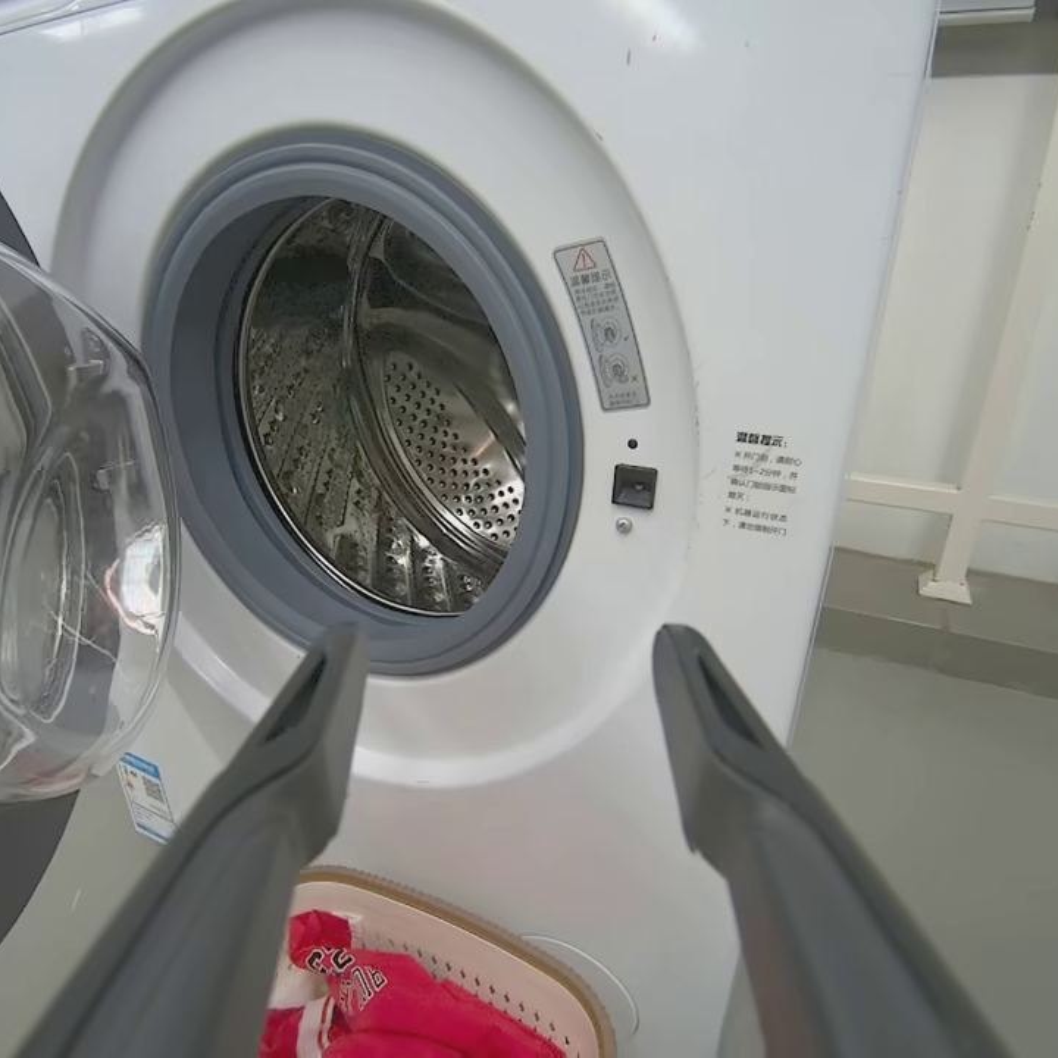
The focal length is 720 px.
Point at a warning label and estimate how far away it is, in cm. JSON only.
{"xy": [582, 259], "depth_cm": 34.2}
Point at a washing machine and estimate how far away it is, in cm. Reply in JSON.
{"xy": [470, 240], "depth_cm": 36.4}
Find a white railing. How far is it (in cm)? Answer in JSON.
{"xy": [967, 501], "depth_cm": 99.1}
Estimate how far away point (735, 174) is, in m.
0.287
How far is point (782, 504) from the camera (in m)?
0.321
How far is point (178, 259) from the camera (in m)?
0.454
